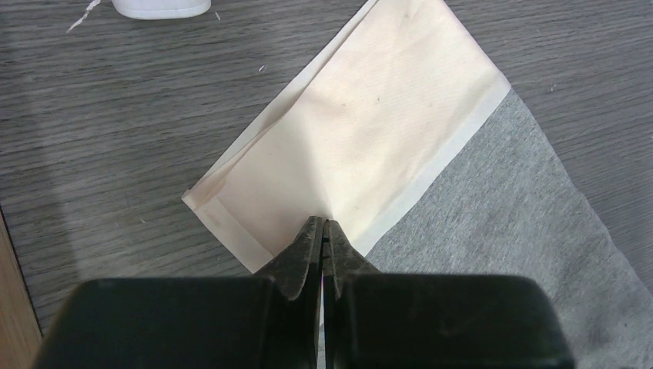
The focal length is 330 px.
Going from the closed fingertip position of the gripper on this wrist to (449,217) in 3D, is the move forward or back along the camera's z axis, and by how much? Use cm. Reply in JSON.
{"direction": "forward", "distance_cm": 2.1}

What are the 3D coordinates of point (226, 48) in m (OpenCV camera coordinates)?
(-0.039, -0.054, 0.130)

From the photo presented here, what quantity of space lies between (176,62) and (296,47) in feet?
0.155

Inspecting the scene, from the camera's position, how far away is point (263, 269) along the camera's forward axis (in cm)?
9.0

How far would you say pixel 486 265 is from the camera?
0.181m

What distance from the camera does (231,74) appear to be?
5.21 inches

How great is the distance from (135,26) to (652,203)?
30.8 centimetres

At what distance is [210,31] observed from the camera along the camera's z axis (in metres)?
0.128

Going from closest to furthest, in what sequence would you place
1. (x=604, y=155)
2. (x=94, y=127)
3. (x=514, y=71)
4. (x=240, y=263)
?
(x=94, y=127) < (x=240, y=263) < (x=514, y=71) < (x=604, y=155)

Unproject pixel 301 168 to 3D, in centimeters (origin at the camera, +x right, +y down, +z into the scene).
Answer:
(-1.1, -0.8, 14.4)

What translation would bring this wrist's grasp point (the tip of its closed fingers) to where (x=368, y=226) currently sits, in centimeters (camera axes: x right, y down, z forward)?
(2.2, 0.1, 0.8)

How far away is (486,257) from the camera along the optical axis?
18.0cm

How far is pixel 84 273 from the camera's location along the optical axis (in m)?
0.128

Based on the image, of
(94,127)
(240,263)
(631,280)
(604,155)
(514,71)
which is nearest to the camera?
(94,127)

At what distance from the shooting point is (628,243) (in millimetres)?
216

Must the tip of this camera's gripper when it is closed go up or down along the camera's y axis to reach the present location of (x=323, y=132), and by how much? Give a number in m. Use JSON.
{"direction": "up", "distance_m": 0.041}

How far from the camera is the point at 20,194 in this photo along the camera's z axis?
0.118m

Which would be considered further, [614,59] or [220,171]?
[614,59]

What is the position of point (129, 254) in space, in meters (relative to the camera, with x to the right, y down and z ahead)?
(-0.078, 0.027, 0.131)

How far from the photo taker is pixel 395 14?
0.476 feet

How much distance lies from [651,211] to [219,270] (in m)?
0.273

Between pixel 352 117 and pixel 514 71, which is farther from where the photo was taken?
pixel 514 71

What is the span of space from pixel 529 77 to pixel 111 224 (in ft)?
0.685

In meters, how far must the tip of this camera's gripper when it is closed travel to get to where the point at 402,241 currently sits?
0.044

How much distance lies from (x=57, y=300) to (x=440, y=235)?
0.169 m

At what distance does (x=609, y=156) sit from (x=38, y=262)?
0.293 metres

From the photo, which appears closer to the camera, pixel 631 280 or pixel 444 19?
pixel 444 19
